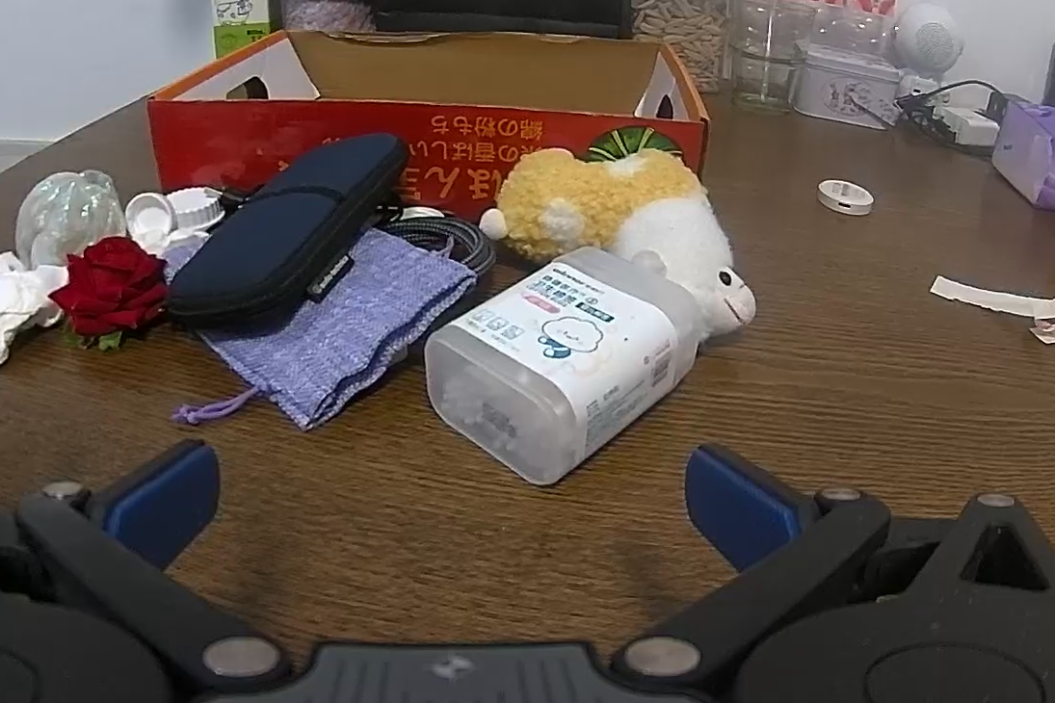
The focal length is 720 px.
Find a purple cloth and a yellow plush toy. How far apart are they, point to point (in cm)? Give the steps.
Purple cloth: pixel (338, 345), depth ≈ 26.9 cm
Yellow plush toy: pixel (644, 205), depth ≈ 31.6 cm
Difference in the image plane ≈ 14.2 cm
Depth difference = 31.6 - 26.9 = 4.7 cm
Total distance = √(difference in the image plane² + depth difference²) = √(14.2² + 4.7²) = 15.0 cm
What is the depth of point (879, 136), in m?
0.590
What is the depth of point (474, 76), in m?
0.586
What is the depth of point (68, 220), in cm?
32.7
